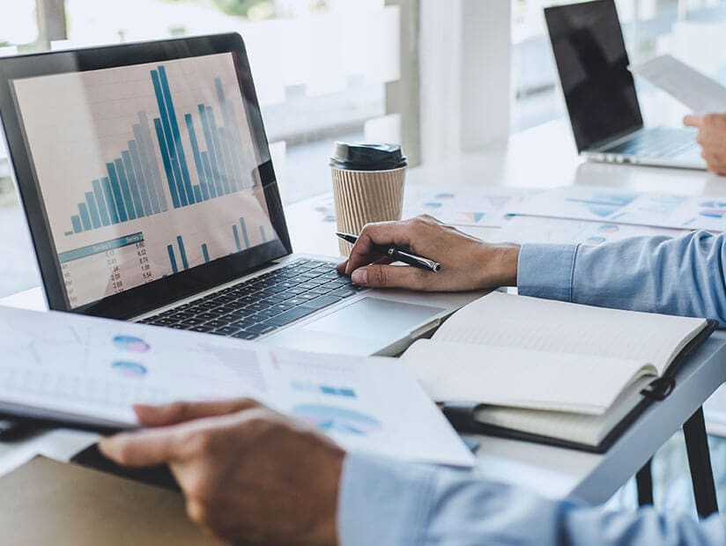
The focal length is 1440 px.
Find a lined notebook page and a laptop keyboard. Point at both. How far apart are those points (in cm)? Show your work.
Lined notebook page: pixel (570, 328), depth ≈ 129.1 cm
Laptop keyboard: pixel (261, 302), depth ≈ 139.1 cm
Difference across the image ≈ 28.5 cm
Depth difference = 139.1 − 129.1 = 10.0 cm
Distance = √(difference across the image² + depth difference²) = √(28.5² + 10.0²) = 30.2 cm
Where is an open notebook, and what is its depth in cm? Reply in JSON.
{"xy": [552, 364], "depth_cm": 119.3}
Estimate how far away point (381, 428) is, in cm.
106.9
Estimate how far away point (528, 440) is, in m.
1.120
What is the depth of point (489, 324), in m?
1.308
